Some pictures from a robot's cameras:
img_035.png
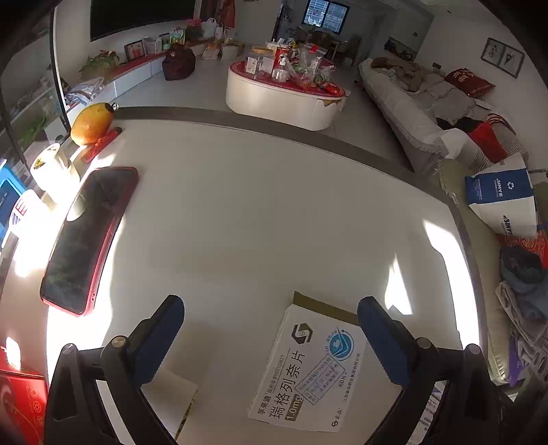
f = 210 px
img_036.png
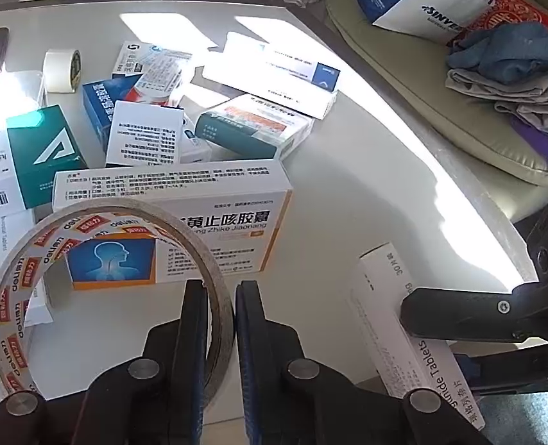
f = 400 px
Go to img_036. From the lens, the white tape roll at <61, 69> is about 316 millimeters away.
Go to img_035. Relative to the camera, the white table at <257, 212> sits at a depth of 195 millimeters.
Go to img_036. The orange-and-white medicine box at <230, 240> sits 228 millimeters from the camera.
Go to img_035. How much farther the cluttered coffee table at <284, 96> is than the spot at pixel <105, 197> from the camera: 742 millimeters.
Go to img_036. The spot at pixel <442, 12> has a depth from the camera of 902 millimeters.
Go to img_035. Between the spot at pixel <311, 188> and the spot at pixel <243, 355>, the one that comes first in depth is the spot at pixel <243, 355>.
